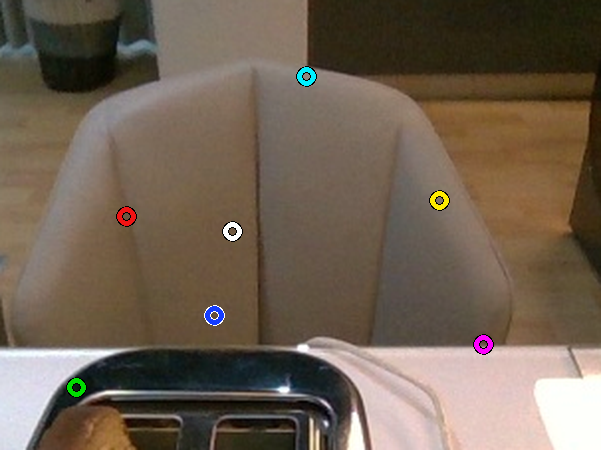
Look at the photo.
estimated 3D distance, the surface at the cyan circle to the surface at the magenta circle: 33.8cm.
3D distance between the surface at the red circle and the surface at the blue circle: 14.5cm.
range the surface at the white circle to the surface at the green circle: 50.0cm.
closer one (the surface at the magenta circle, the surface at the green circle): The surface at the green circle.
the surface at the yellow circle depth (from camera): 81.4cm.
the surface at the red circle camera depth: 81.9cm.
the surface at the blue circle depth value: 86.5cm.
